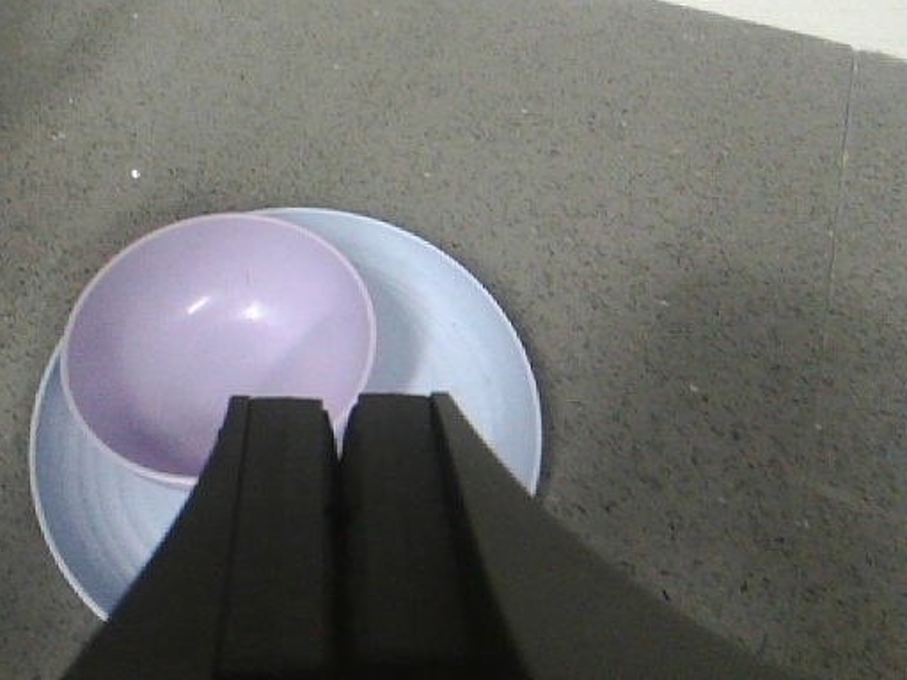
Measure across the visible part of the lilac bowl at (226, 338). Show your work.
Physical size ≈ 13.1 cm
Endpoints: (66, 394), (366, 290)
Size in the image = √((366 - 66)² + (394 - 290)²) = 318 px
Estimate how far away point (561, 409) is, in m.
0.412
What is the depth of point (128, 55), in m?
0.571
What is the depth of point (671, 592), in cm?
36.2
